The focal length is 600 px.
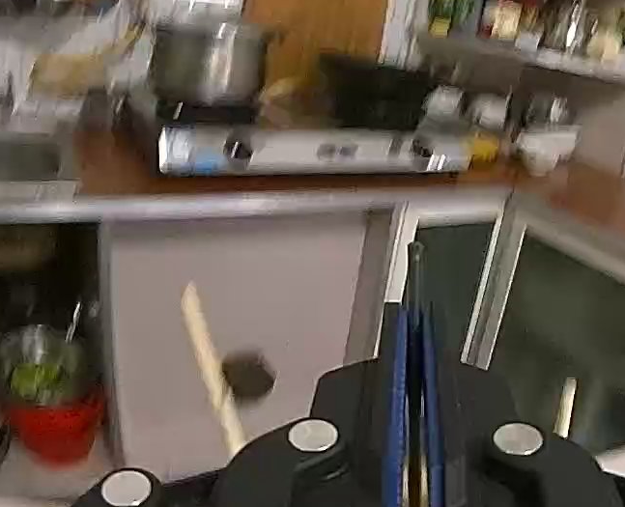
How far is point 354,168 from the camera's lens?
1197 mm

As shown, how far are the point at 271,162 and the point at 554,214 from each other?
0.622m

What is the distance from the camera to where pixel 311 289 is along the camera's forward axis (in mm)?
1273

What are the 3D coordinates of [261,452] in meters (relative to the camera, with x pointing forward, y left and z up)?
(0.081, 0.008, -0.028)

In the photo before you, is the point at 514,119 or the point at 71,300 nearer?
the point at 71,300

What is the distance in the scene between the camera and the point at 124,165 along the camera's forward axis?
1093mm

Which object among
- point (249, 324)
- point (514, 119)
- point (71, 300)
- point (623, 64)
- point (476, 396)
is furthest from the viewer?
point (514, 119)

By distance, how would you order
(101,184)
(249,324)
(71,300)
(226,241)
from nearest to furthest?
(101,184) → (226,241) → (249,324) → (71,300)

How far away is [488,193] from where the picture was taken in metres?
1.308

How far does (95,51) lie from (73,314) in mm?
616

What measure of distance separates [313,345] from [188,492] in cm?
128.9

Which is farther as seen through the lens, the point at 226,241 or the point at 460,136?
the point at 460,136

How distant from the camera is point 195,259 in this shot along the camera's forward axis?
109.6cm

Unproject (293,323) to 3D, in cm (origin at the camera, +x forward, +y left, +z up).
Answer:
(129.4, 4.4, -15.3)

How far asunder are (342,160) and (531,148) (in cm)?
69.8

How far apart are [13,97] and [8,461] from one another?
0.780 metres

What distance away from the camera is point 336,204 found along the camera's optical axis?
1.118m

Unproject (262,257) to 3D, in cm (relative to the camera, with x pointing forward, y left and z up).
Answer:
(117.0, 9.9, -0.8)

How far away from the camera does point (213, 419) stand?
1.296 m

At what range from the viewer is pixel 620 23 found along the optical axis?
1466mm

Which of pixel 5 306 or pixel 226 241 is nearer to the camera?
pixel 226 241

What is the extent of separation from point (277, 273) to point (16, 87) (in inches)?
29.40

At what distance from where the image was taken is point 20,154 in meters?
1.056
